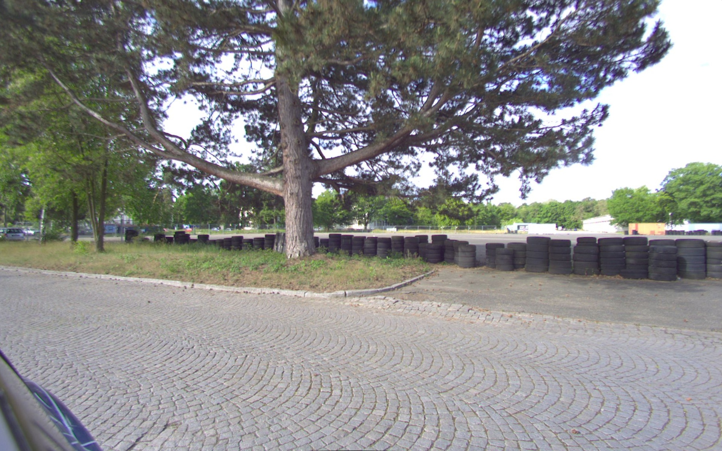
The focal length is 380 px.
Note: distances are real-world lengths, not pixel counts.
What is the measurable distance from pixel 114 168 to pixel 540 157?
18.5m

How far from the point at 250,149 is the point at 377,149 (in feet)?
22.4

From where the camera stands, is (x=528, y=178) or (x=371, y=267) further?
(x=371, y=267)

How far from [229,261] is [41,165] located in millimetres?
8988

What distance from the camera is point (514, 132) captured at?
33.7 ft

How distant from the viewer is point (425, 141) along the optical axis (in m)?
13.5

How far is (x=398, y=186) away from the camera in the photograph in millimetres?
12275

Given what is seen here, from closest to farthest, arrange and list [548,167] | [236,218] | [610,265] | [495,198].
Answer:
[548,167] < [610,265] < [495,198] < [236,218]

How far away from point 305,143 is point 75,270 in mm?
8976

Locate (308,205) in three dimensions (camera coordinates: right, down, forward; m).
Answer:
(-1.50, -0.58, 11.90)

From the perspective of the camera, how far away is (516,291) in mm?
8376

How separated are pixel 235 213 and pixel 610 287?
15.4 metres

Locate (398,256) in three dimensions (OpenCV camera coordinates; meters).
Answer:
(1.72, 1.25, 14.90)

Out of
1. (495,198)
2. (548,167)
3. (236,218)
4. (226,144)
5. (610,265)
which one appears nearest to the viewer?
(548,167)

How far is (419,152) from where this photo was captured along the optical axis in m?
17.5

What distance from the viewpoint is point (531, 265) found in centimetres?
1248

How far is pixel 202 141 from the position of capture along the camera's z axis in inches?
688

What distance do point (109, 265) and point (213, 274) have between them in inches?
190

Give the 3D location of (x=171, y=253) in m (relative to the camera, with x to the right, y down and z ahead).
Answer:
(-8.10, 1.24, 16.52)

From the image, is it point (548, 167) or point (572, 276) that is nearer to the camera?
point (548, 167)

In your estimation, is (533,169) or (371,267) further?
(371,267)

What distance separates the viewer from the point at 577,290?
8401 millimetres

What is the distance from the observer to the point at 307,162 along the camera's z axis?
12.0 m
